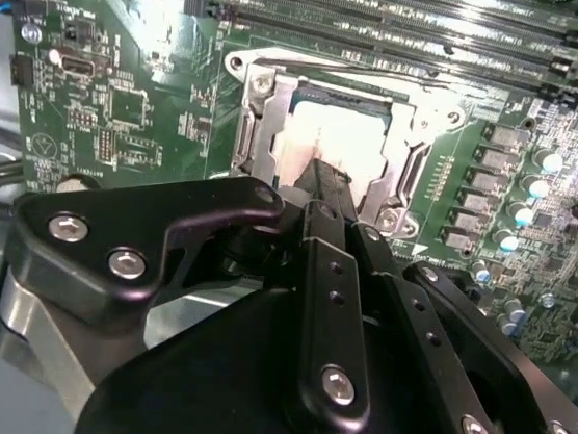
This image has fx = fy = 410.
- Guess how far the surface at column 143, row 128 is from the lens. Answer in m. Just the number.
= 0.189
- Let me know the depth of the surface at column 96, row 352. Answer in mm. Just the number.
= 66
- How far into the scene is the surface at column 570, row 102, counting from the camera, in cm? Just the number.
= 15.3
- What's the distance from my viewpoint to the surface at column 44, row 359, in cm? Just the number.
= 7.0
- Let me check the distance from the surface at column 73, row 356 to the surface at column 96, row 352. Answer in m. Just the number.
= 0.003
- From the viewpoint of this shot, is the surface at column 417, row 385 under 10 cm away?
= Yep.
